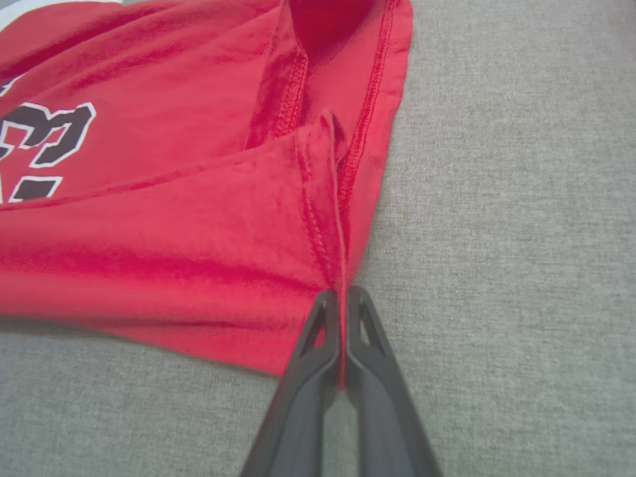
At what distance from the camera does the surface at 288,207 appear?
About 12.6 centimetres from the camera.
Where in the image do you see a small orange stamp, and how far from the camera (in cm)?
This image doesn't seem to have a small orange stamp in it.
Range to the jersey at 123,251?
About 13.6 centimetres from the camera.
